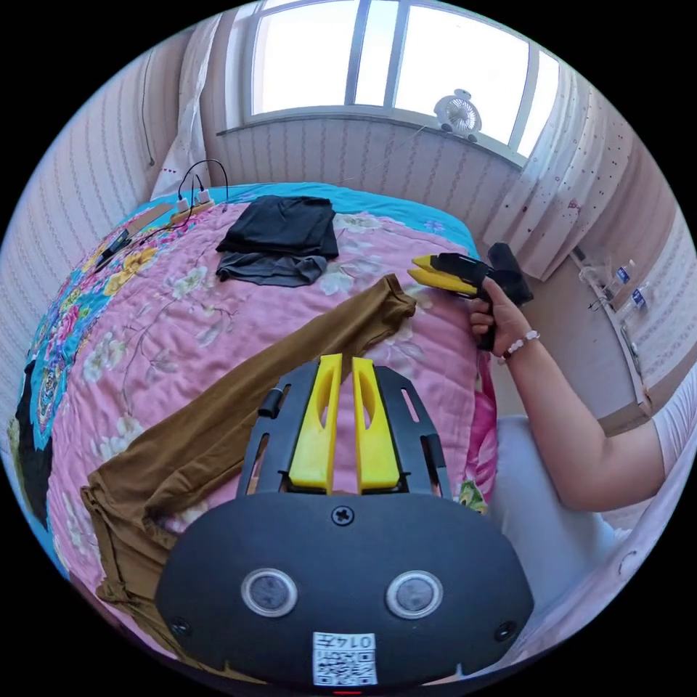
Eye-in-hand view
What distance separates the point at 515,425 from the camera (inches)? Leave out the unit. 10.0
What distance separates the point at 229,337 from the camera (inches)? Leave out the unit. 11.0
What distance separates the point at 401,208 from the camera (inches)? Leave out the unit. 22.0
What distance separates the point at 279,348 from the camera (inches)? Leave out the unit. 10.8
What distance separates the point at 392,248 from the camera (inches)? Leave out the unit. 16.9
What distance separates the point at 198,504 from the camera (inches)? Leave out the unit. 6.5
